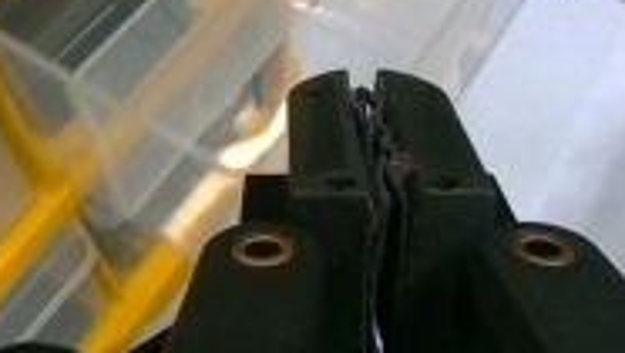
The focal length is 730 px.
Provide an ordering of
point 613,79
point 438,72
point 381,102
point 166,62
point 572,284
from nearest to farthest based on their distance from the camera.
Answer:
point 572,284, point 381,102, point 438,72, point 166,62, point 613,79

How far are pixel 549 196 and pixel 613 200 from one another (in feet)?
0.104

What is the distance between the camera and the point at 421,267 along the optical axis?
0.268 feet

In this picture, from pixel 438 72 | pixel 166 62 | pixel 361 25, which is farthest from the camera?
pixel 361 25

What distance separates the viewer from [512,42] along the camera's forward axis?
428 millimetres

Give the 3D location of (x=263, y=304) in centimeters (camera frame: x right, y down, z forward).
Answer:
(-0.4, 1.1, 6.6)

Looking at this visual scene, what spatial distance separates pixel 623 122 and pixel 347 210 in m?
0.358

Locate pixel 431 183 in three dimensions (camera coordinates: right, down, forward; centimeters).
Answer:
(1.3, 0.1, 8.2)

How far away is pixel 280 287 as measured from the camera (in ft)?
0.225

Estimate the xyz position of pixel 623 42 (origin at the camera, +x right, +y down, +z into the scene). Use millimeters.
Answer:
(182, -79, 426)

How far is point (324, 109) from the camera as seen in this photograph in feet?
0.337

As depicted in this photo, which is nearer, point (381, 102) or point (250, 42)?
point (381, 102)

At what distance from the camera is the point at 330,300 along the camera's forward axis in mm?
83

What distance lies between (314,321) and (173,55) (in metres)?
0.158

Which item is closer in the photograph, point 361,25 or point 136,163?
point 136,163

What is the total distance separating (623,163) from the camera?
385 millimetres

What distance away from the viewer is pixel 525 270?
0.071 m

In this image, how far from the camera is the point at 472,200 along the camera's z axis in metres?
0.079

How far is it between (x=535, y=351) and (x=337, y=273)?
0.026 m

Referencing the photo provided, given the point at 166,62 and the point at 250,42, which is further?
the point at 250,42

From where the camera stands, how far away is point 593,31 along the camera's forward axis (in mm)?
431

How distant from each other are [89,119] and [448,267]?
0.399 ft

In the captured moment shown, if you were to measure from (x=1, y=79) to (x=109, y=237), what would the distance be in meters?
0.113
